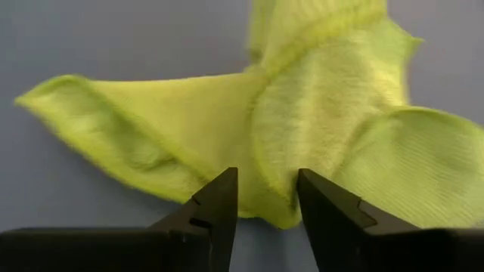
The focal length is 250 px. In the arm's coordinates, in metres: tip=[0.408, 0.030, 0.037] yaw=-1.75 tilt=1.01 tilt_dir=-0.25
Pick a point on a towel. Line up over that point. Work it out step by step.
Towel: pixel (268, 198)
Spot straight below the gripper: (264, 182)
Error right in the picture ≈ 0.004 m
Error up in the picture ≈ -0.004 m
Picture right, in the arm's axes = (cos(yaw), sin(yaw)) = (cos(-1.75), sin(-1.75)) = (-0.178, -0.984)
Picture up, in the arm's axes = (-sin(yaw), cos(yaw)) = (0.984, -0.178)
Move = error right × picture right + error up × picture up = 0.004 × (-0.178, -0.984) + (-0.004) × (0.984, -0.178) = (-0.005, -0.003) m
Target = tip + move = (0.408, 0.030) + (-0.005, -0.003) = (0.403, 0.027) m
Length of the move = √((-0.005)² + (-0.003)²) = 0.006 m
Lined up already (within 0.02 m)? 0.006 < 0.02, so yes
